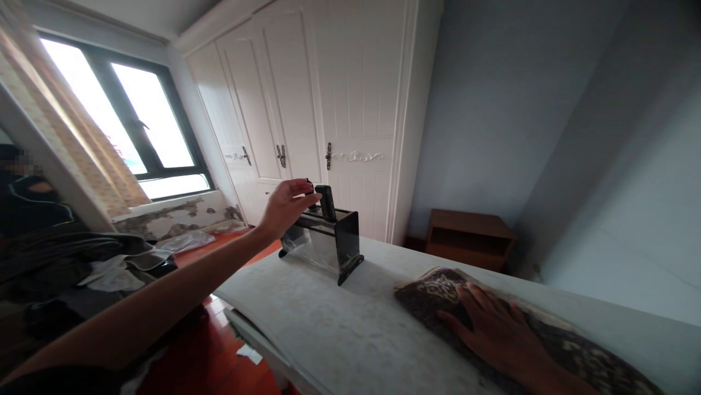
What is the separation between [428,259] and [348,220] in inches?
11.86

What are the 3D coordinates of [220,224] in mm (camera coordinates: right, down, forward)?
(-1605, 446, 2159)

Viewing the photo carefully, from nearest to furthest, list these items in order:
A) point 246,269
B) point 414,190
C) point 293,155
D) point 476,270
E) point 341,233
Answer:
point 341,233 < point 476,270 < point 246,269 < point 293,155 < point 414,190

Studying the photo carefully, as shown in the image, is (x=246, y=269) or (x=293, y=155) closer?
(x=246, y=269)

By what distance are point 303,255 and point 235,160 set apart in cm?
168.1

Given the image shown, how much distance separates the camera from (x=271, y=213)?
25.5 centimetres

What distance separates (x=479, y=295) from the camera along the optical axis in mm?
328

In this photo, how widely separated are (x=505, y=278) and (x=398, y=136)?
0.799 metres

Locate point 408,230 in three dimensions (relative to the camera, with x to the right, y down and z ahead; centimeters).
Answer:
(59.1, 41.6, 165.8)

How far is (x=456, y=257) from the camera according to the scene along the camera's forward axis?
125.3cm

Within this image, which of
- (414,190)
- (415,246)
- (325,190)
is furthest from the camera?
(415,246)

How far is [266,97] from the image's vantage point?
115.4 cm

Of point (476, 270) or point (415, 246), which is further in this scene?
point (415, 246)

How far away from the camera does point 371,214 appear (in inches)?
43.60

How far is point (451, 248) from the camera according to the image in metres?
1.238

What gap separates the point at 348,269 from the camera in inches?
16.27

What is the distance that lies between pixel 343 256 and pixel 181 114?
2411 millimetres

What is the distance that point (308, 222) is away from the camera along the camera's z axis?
1.280ft

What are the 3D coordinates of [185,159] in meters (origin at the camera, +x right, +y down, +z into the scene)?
(-1.740, -0.553, 1.835)

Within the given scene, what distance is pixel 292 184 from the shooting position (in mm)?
307

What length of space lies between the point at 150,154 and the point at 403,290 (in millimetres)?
2462

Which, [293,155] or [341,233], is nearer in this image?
[341,233]

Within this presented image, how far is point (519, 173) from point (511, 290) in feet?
3.855
